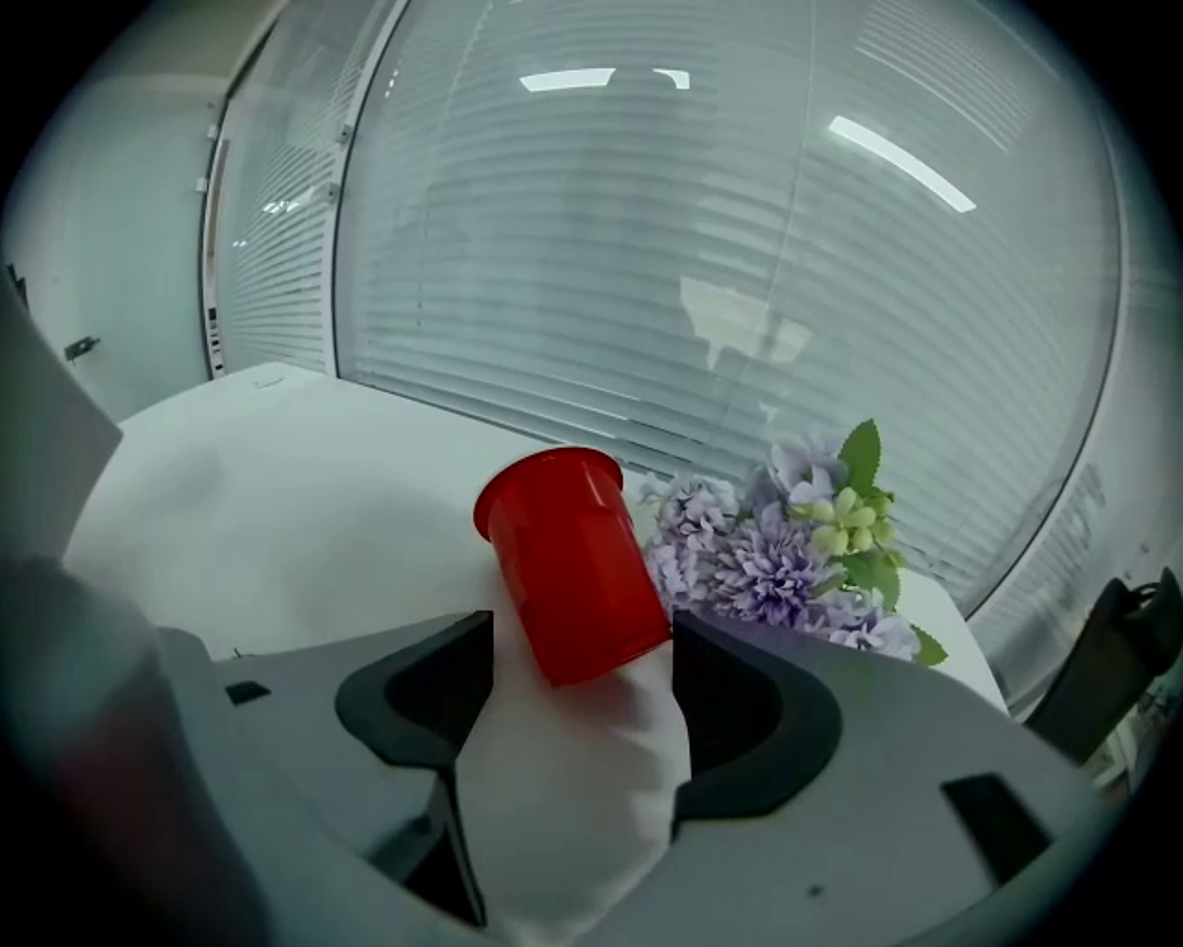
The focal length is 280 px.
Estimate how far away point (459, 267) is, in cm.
23.9
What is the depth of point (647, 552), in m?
0.142
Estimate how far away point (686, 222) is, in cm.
17.0
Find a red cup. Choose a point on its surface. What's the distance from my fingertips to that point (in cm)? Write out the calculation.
Where the fingertips would meet: pixel (567, 604), depth ≈ 10.7 cm
Red cup: pixel (570, 553), depth ≈ 9.6 cm
Ahead = object depth - fingertip depth = 9.6 - 10.7 = -1.1 cm
Right of the fingertips ≈ 0.2 cm
Down from the fingertips ≈ -2.5 cm
Straight-line distance = √(ahead² + right² + down²) = √((-1.1)² + 0.2² + (-2.5)²) = 2.7 cm
